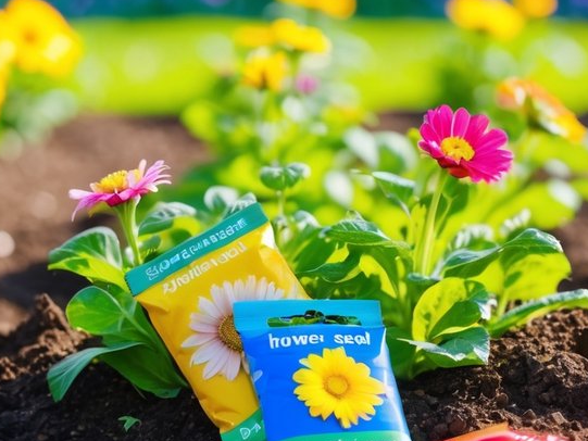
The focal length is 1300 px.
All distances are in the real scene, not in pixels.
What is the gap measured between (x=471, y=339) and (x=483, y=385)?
100 mm

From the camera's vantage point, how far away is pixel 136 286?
262 centimetres

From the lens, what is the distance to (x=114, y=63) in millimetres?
7519

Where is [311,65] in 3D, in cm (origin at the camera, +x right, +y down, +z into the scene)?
(6, -54, 456)

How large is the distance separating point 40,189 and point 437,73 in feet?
6.06

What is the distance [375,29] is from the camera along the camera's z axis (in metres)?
8.58

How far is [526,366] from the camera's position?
268cm

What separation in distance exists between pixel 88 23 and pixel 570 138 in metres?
6.24

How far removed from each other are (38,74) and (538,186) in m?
2.83

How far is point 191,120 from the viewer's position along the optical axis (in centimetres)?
395

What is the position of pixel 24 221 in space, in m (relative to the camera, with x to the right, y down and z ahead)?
(-1.04, 0.00, 4.97)

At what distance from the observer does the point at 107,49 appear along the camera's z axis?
7884 millimetres

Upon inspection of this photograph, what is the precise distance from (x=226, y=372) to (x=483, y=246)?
706 millimetres

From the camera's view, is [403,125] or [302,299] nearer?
[302,299]

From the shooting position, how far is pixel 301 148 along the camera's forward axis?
3587 mm

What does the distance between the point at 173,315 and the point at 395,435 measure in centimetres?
51

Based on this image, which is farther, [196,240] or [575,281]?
[575,281]

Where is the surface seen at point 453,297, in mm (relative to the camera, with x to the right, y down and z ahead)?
(330, 159, 2686)

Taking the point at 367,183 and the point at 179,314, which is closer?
the point at 179,314

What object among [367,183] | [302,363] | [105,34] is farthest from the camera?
[105,34]

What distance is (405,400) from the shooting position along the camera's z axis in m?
2.66

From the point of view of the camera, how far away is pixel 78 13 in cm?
901

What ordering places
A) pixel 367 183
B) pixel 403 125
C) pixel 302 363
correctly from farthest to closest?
pixel 403 125
pixel 367 183
pixel 302 363
